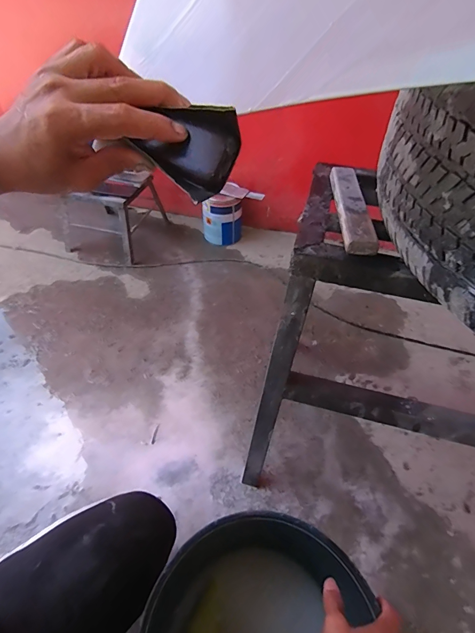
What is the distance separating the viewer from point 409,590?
72.5cm

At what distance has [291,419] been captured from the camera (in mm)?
967

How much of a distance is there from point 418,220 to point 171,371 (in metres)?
0.84

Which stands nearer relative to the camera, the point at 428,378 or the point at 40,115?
the point at 40,115

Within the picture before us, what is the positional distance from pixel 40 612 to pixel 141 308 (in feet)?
2.93

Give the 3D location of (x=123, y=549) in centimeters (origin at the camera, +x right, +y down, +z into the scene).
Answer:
(-16.8, 34.1, 51.2)

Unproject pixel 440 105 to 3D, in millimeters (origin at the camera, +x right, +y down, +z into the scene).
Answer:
(194, -201, 334)

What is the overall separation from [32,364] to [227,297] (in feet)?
2.18

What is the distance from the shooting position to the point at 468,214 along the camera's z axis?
31.2cm

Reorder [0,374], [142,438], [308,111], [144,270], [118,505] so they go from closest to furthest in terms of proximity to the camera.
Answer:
[118,505]
[142,438]
[0,374]
[308,111]
[144,270]

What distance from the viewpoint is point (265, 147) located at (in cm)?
132.2

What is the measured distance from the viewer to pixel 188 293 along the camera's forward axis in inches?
51.41

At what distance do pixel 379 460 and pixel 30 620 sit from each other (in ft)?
2.56

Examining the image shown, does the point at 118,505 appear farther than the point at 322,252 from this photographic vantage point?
Yes

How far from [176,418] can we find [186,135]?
0.82m

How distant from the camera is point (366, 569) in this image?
0.74 metres

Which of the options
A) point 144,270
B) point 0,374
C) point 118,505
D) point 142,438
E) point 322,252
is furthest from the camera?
point 144,270

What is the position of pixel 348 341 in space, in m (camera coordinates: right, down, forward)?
(0.371, 0.085, 1.172)

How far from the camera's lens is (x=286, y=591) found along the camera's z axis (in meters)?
0.55

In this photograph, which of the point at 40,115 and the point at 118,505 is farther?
the point at 118,505

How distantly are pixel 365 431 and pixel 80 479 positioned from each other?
737 millimetres

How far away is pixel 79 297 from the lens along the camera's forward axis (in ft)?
4.14

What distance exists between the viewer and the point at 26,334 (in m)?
1.13
